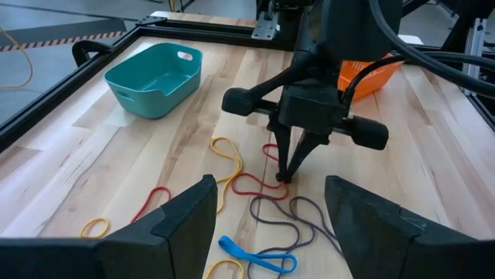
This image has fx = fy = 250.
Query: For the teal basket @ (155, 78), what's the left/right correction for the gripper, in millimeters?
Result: Best guess: 191 mm to the left.
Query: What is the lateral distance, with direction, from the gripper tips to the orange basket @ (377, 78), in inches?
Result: From here, 8.4 in to the right.
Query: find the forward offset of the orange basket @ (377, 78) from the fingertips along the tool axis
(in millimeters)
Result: Something like 356 mm.
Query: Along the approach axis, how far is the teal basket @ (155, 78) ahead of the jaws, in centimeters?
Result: Roughly 39.3 cm.
